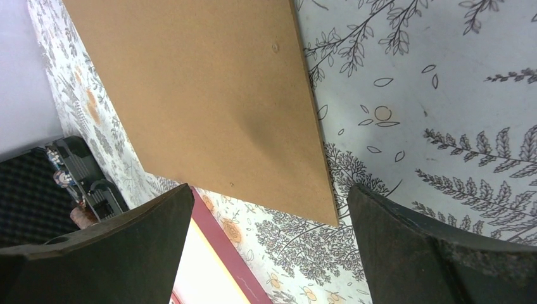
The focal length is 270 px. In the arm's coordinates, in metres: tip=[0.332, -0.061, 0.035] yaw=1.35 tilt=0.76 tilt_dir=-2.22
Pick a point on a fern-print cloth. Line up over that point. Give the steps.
Fern-print cloth: pixel (422, 66)
Spot straight below the gripper: (301, 165)
Offset right in the image: about 0.050 m
Offset up in the image: about 0.068 m
Image right, in the arm's axes = (cos(yaw), sin(yaw)) = (cos(1.35), sin(1.35)) = (0.219, 0.976)
Image up, in the arm's axes = (-sin(yaw), cos(yaw)) = (-0.976, 0.219)
Move = offset right * image right + offset up * image up = 0.050 * (0.219, 0.976) + 0.068 * (-0.976, 0.219) = (-0.055, 0.064) m
Goal = tip + move = (0.332, -0.061) + (-0.055, 0.064) = (0.277, 0.003) m
Length of the move = sqrt((-0.055)^2 + 0.064^2) = 0.084 m
Lined up before the move (within 0.02 m)? 0.084 >= 0.02, so no
